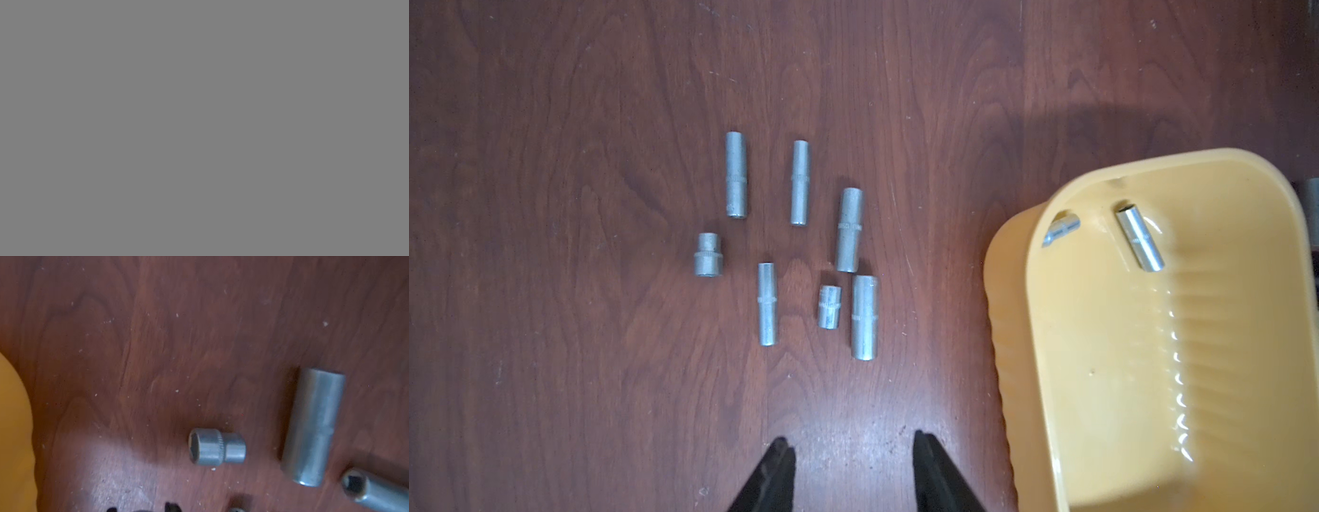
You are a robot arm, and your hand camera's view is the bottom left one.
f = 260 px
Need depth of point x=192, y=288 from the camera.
0.118 meters from the camera.
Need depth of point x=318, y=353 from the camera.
0.135 meters from the camera.
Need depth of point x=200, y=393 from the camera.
0.127 meters from the camera.
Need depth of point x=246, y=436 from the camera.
0.135 meters from the camera.
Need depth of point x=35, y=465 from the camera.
0.116 meters from the camera.
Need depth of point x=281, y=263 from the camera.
0.124 meters from the camera.
